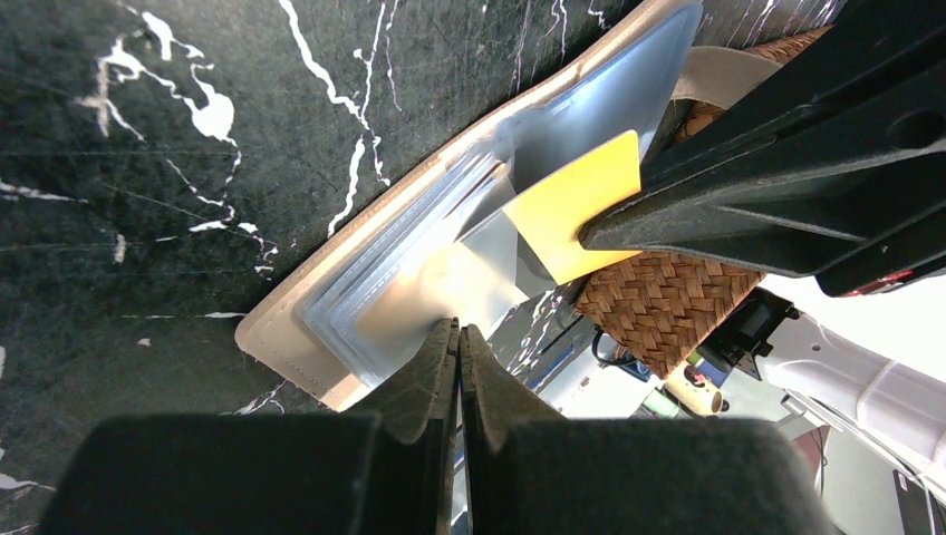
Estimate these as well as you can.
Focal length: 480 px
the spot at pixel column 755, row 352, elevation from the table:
13.0 cm
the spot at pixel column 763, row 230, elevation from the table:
6.3 cm
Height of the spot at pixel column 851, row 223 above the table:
7.9 cm
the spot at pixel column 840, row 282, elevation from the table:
9.0 cm
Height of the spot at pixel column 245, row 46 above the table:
0.0 cm
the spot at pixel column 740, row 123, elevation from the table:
4.1 cm
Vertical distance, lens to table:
6.2 cm
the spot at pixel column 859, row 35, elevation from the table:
5.0 cm
